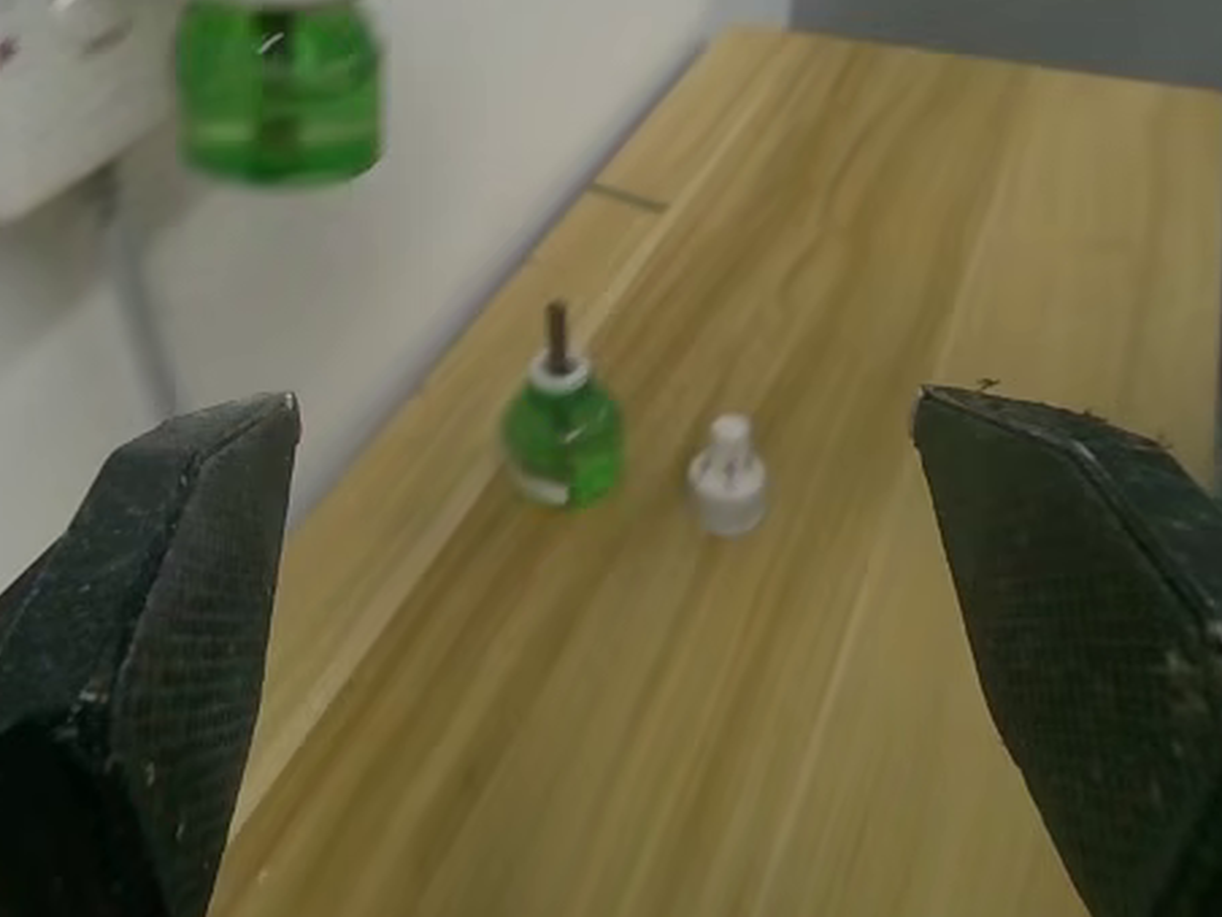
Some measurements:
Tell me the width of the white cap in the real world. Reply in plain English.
roughly 27 millimetres

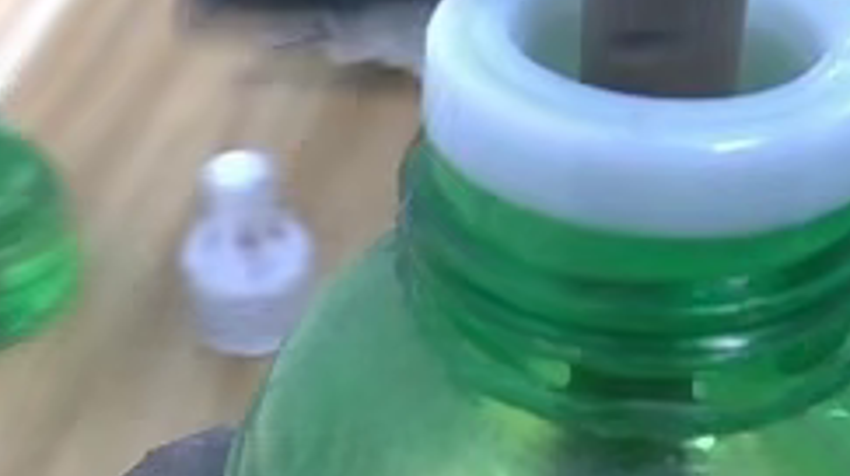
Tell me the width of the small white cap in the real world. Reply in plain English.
roughly 27 millimetres

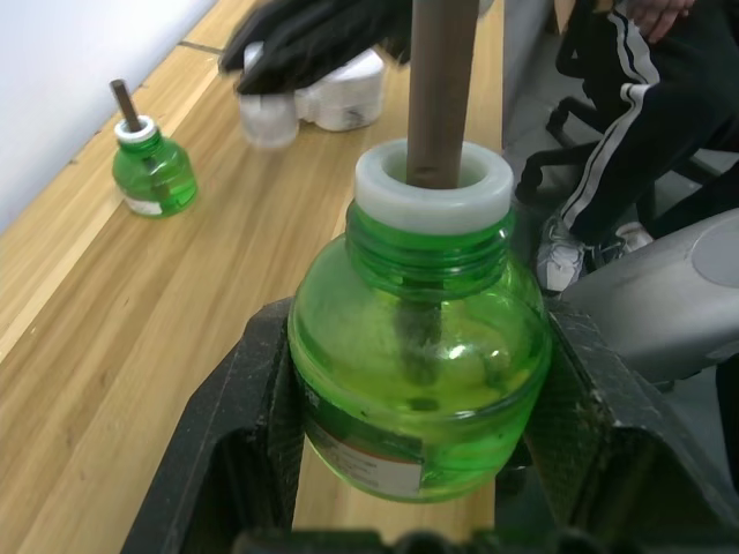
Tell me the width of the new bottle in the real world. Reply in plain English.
roughly 41 millimetres

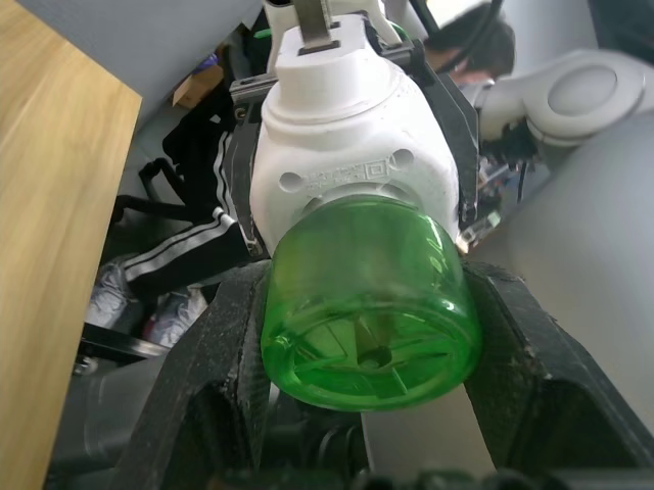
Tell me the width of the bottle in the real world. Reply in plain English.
roughly 38 millimetres

